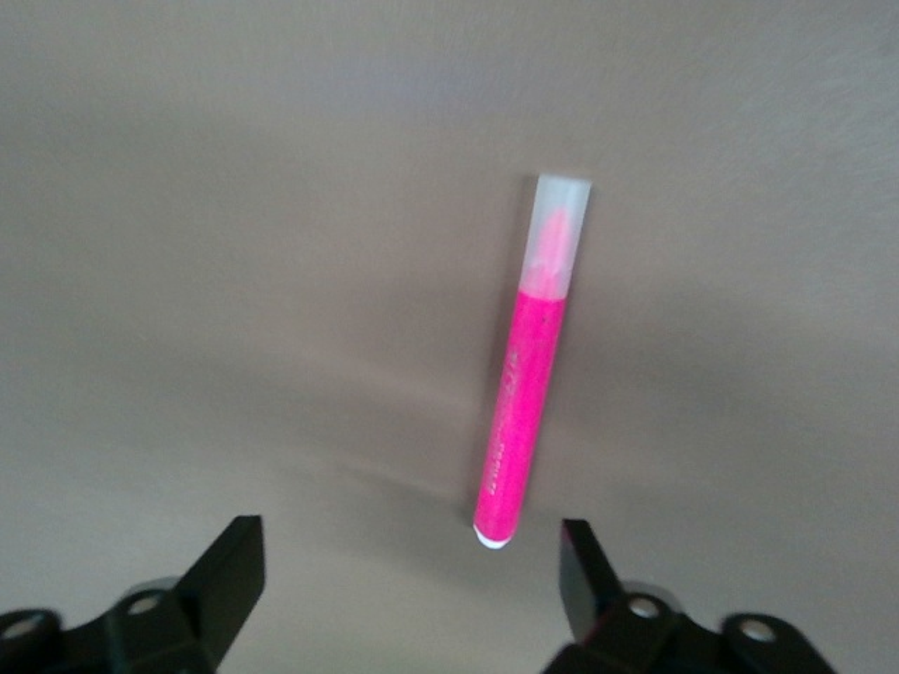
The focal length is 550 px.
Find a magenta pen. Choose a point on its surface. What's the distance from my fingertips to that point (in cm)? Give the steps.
Where the fingertips would meet: pixel (417, 537), depth: about 16.4 cm
Magenta pen: pixel (559, 200), depth: about 16.0 cm
Ahead = object depth - fingertip depth = 16.0 - 16.4 = -0.4 cm
Right of the fingertips: about 4.2 cm
Down from the fingertips: about -10.1 cm
Straight-line distance = sqrt(ahead^2 + right^2 + down^2) = sqrt((-0.4)^2 + 4.2^2 + (-10.1)^2) = 10.9 cm
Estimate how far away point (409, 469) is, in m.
0.20
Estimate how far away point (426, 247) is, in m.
0.17
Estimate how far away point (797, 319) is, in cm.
17.4
